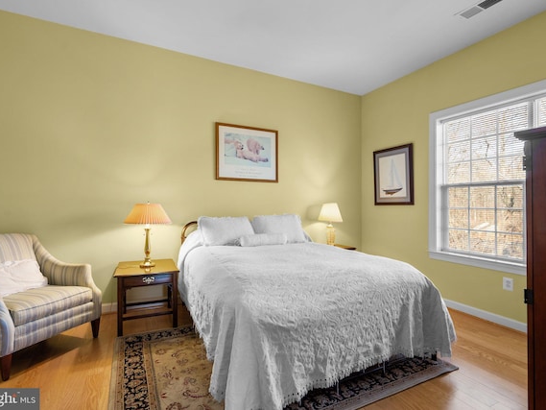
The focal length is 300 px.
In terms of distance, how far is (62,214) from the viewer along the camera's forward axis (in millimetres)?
3058

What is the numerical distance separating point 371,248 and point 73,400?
3.88 metres

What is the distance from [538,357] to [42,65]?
4251mm

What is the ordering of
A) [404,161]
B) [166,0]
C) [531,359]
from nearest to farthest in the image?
[531,359] → [166,0] → [404,161]

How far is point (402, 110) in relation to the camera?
4.04 m

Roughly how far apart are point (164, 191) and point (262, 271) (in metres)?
1.91

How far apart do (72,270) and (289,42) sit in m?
3.08

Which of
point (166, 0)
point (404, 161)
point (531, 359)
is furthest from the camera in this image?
point (404, 161)

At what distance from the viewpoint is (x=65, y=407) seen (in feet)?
5.80

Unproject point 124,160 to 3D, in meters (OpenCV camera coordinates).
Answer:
(-1.60, -0.48, 3.30)

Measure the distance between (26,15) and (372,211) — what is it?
4.60 m

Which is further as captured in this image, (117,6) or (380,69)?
(380,69)

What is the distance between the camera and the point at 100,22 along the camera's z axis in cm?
300

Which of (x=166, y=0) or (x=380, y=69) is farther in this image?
(x=380, y=69)

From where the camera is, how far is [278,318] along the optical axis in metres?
1.56

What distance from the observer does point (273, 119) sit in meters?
4.11

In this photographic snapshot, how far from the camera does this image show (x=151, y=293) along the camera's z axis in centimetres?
340

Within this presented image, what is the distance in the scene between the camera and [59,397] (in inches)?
73.5

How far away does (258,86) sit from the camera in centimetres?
400

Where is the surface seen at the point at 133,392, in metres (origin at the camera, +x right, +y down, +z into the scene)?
(-0.87, 1.17, 1.91)

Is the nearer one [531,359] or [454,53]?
[531,359]

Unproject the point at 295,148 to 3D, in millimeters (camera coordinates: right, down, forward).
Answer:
(315, -801, 4271)

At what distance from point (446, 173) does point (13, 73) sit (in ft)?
15.2
